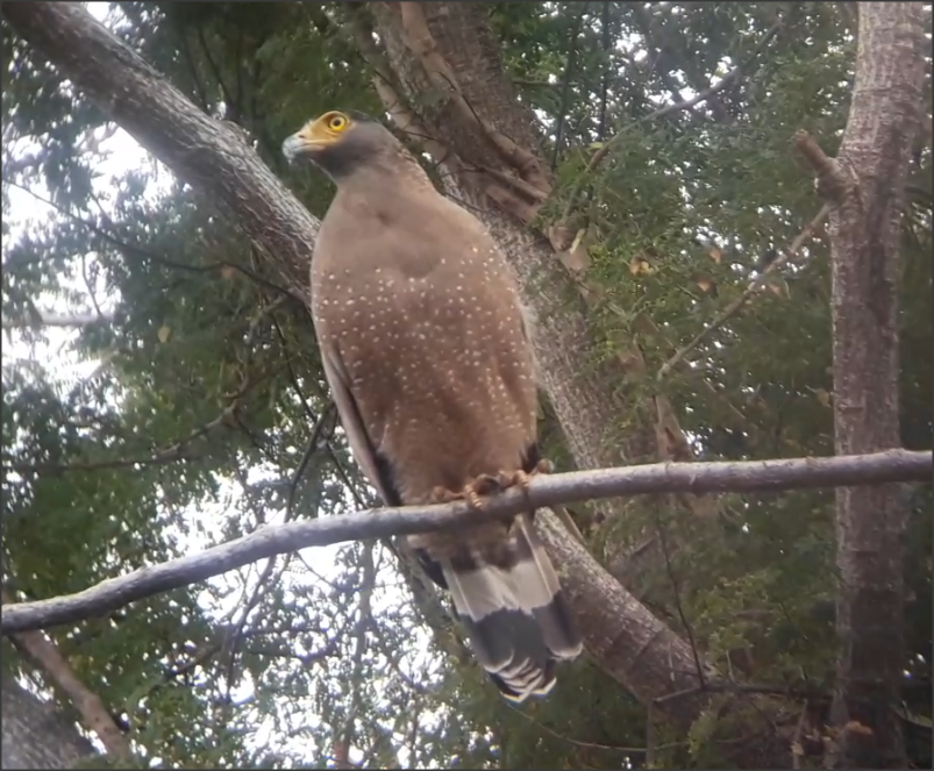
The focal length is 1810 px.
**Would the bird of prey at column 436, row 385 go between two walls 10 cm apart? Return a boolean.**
false

